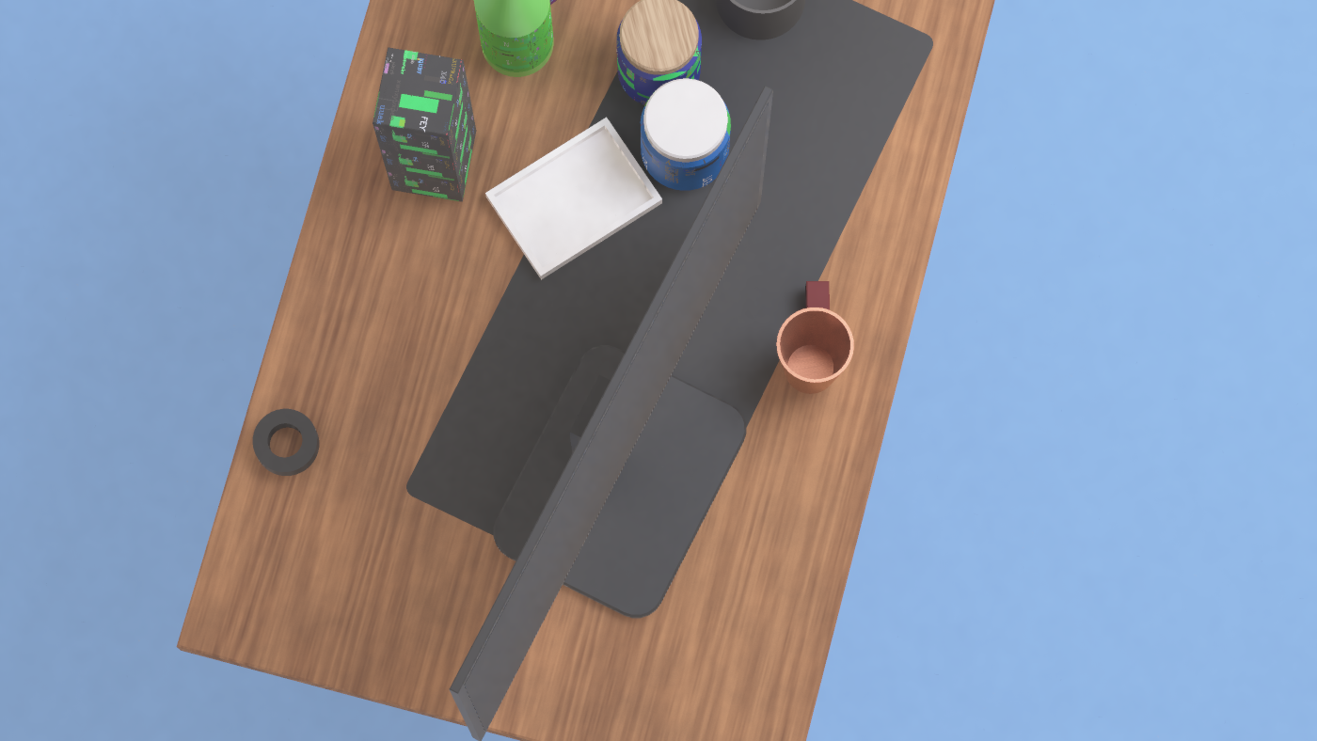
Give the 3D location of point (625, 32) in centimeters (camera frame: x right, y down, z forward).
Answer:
(-3.1, -31.0, 302.1)

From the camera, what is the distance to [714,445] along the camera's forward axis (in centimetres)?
303.9

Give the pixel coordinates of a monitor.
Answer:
[622,455]

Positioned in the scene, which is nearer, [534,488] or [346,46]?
[534,488]

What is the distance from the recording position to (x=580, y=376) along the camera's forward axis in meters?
3.053

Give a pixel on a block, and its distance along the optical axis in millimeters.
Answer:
(817,294), 3050 millimeters

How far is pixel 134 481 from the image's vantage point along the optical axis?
149.94 inches

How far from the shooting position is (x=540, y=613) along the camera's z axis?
2.874m

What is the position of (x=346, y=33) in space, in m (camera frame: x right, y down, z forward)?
(-0.372, -0.402, 3.928)

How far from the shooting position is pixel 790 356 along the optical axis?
3.064 m

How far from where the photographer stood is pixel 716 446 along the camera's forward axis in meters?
3.039

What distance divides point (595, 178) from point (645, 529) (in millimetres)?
341

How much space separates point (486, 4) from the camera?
298.4 centimetres

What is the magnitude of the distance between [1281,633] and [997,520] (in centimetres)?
34.8

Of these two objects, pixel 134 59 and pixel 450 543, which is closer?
pixel 450 543

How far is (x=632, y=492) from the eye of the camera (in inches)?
119.27

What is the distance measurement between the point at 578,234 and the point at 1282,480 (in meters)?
1.103

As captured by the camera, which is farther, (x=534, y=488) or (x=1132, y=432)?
(x=1132, y=432)

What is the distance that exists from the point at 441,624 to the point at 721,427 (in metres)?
0.315
